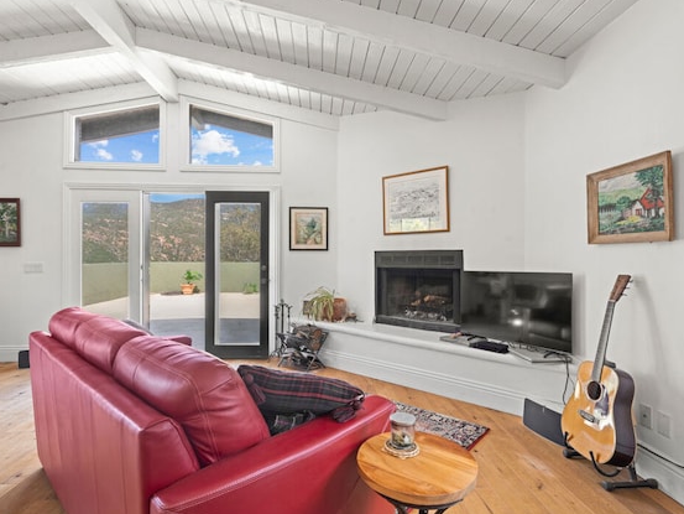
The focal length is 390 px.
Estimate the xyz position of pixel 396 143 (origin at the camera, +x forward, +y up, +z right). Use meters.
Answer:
(4.08, 1.19, 0.58)

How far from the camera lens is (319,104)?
4361 millimetres

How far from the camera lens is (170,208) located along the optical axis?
19.8ft

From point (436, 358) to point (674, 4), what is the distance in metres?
2.71

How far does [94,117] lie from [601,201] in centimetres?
526

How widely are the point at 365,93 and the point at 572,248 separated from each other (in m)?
2.22

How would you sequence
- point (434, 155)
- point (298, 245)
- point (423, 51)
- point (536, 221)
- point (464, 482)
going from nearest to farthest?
1. point (464, 482)
2. point (423, 51)
3. point (536, 221)
4. point (434, 155)
5. point (298, 245)

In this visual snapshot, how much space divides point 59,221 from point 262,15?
3.38 m

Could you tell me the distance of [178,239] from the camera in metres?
6.30

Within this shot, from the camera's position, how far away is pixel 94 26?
3.06 metres

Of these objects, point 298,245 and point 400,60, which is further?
point 298,245

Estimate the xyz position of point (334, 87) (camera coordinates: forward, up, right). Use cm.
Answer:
(357, 155, -6)

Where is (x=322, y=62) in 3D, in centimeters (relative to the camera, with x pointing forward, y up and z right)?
(343, 170, -17)

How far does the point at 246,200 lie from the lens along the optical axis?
458 centimetres

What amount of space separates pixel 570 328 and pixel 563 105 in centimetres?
163

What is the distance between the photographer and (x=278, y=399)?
4.29 ft

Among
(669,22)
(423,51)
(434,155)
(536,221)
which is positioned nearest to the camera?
(669,22)

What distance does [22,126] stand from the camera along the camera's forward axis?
4.50 meters

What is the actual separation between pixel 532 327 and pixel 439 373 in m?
0.86

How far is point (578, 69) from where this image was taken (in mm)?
2684

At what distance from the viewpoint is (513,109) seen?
3343 millimetres

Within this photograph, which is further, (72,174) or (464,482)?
(72,174)

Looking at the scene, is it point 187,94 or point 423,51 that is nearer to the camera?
point 423,51
